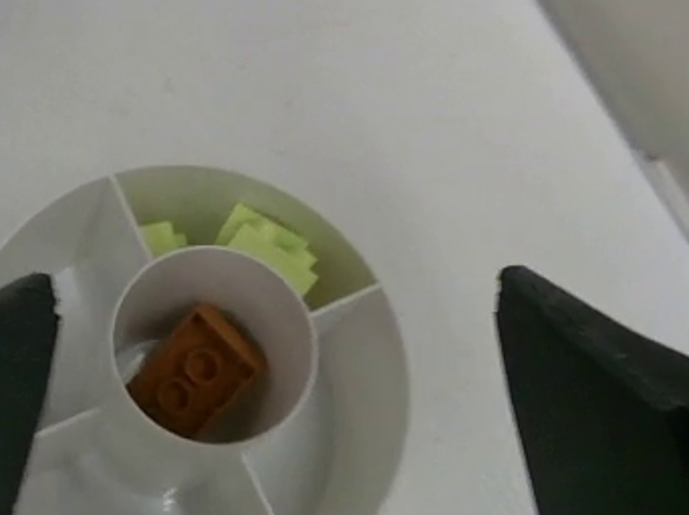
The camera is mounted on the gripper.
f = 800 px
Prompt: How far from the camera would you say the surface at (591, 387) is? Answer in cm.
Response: ~10.5 cm

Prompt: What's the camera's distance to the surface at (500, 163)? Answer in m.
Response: ~0.466 m

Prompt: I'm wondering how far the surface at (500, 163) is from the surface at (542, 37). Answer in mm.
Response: ~120 mm

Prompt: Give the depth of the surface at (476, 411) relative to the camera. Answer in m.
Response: ~0.394 m

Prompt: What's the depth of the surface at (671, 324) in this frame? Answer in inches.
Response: ~18.2 in

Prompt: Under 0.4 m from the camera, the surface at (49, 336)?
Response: yes

